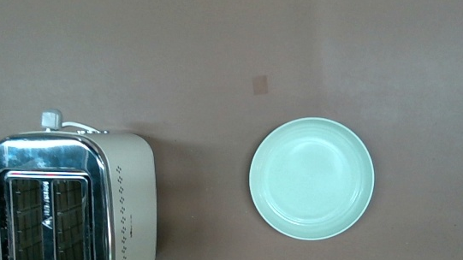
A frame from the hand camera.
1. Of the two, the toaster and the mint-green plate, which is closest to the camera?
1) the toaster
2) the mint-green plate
1)
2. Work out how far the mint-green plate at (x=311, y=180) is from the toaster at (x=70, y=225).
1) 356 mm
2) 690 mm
1)
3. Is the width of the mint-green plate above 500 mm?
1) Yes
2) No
2)
